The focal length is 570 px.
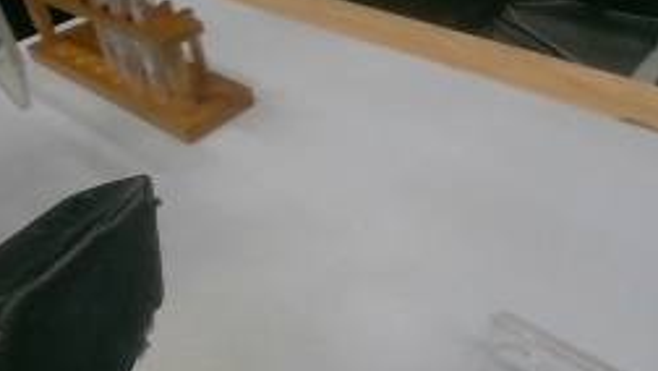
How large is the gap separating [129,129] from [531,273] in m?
0.317

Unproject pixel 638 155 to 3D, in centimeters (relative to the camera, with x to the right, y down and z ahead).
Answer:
(21.1, -2.0, 36.9)

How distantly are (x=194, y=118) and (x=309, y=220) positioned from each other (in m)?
0.134

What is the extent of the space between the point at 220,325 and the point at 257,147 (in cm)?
15.3

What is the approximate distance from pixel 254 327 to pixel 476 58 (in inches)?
13.49

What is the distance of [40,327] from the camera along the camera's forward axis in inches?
2.55

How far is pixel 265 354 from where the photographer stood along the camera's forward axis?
288mm

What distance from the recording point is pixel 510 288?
0.300 metres

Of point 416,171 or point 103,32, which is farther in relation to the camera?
point 103,32

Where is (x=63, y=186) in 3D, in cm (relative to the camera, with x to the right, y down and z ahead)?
(-18.1, 0.1, 40.6)

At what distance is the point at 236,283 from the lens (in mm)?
324

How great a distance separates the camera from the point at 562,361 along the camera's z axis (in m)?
0.189

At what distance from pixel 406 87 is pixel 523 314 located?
0.756ft

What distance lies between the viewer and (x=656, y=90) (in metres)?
0.456

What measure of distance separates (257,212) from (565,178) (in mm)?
200

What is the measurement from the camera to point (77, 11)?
43.4 centimetres

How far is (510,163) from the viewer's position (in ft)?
1.235

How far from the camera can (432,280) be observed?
310mm

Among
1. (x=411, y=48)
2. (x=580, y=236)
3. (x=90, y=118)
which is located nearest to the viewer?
(x=580, y=236)

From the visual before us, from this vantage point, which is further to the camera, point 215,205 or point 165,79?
point 165,79

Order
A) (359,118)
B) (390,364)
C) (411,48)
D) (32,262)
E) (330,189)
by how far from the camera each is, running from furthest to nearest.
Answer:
(411,48), (359,118), (330,189), (390,364), (32,262)

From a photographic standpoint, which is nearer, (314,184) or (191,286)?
(191,286)

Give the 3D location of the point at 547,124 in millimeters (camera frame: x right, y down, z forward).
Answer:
(161, -45, 406)
